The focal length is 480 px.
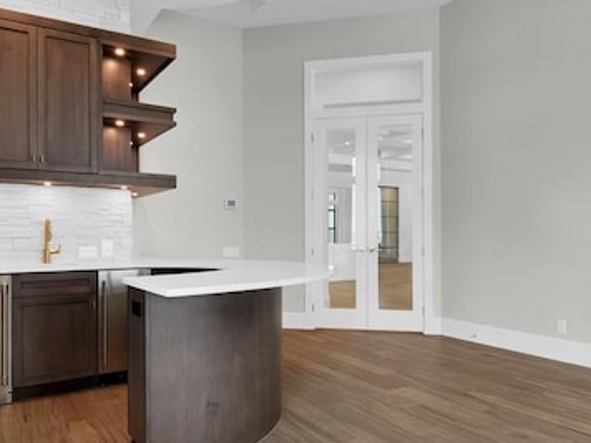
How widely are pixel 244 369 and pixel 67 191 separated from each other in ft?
7.93

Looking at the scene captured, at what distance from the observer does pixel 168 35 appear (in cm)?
540

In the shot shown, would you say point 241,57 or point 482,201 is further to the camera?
point 241,57

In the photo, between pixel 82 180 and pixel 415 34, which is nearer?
pixel 82 180

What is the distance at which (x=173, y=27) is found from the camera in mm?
5434

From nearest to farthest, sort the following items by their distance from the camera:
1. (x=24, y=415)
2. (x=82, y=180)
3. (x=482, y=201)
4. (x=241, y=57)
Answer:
(x=24, y=415)
(x=82, y=180)
(x=482, y=201)
(x=241, y=57)

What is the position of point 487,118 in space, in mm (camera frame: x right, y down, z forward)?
(1947, -1045, 4959)

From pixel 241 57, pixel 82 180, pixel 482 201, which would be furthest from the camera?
pixel 241 57

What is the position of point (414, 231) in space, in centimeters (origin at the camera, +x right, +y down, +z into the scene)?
(133, 12, 544)

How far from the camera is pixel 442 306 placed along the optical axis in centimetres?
534

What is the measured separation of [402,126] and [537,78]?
144 cm

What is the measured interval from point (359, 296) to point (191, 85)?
3.10 metres

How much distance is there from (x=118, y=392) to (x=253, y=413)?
1384mm

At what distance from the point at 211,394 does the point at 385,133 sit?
13.1 ft

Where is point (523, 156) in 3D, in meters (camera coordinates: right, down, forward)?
(2.17, -0.61, 4.63)

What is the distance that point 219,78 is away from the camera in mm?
5730

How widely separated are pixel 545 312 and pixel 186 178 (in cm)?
389

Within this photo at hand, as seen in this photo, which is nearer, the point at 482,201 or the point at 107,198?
the point at 107,198

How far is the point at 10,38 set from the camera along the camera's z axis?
351cm

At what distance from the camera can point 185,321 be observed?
2283 millimetres

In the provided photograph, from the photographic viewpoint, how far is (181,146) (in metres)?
5.41

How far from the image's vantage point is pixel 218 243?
5.64 m

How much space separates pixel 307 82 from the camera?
5.68 m
